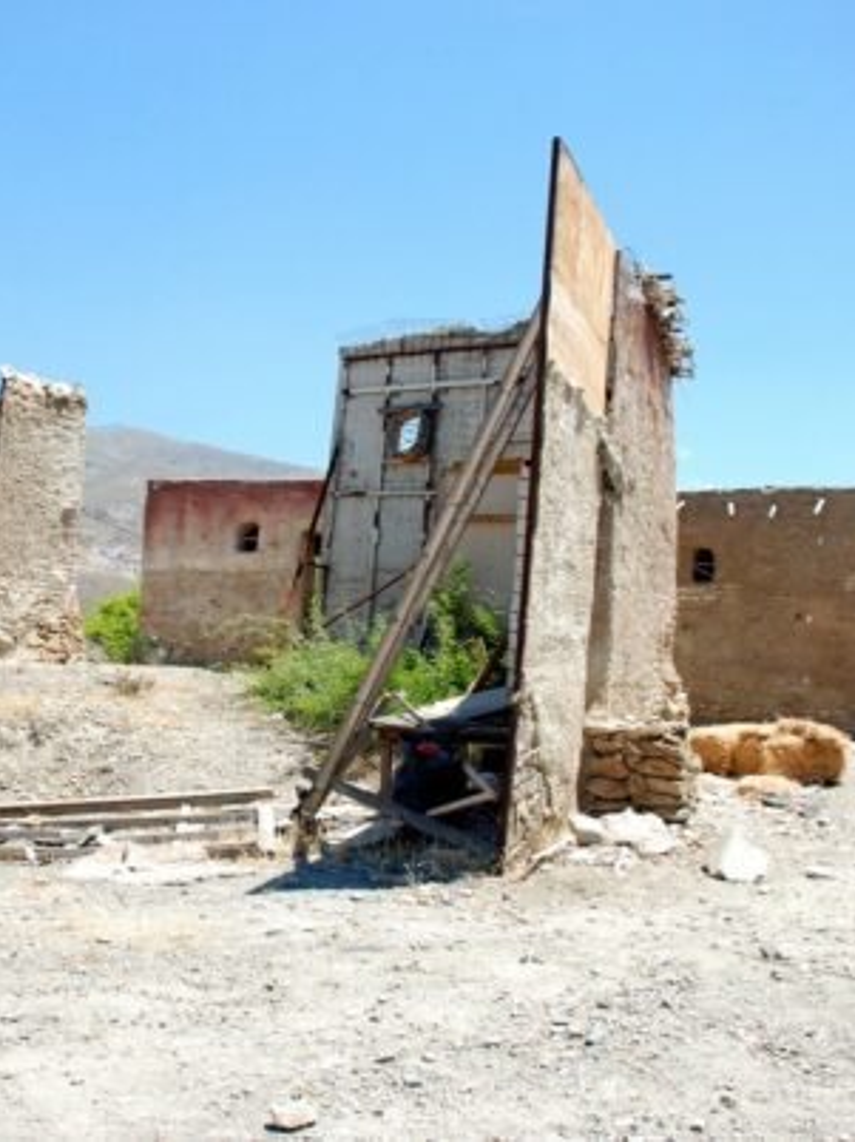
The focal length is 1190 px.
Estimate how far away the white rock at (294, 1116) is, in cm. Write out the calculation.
Opposite edges: (266, 1119), (318, 1119)
Real span: about 16.5 cm
Span in the image = 318 - 266 = 52 px
Depth = focal length * real span / span in the image = 1190 * 16.5 / 52 = 377.6 cm
